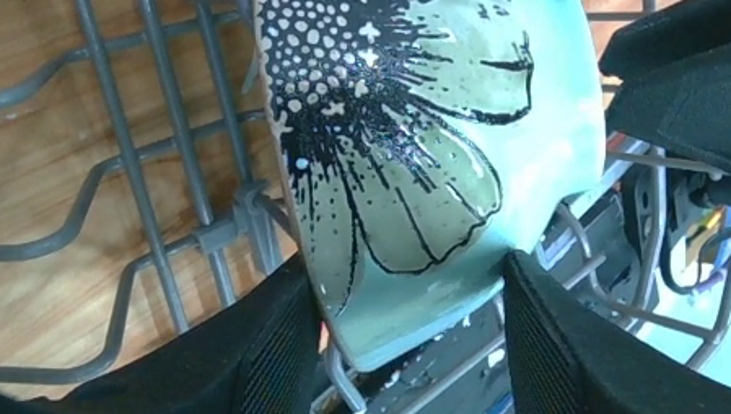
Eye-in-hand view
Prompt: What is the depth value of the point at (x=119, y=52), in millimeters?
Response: 187 millimeters.

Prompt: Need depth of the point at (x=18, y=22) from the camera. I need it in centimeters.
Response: The depth is 17 centimeters.

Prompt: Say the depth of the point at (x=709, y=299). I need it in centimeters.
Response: 50 centimeters from the camera.

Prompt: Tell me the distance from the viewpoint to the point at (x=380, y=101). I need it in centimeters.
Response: I'd estimate 12 centimeters.

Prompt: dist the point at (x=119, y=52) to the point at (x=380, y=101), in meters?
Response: I'd say 0.10 meters.

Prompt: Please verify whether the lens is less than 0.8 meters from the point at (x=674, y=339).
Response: yes

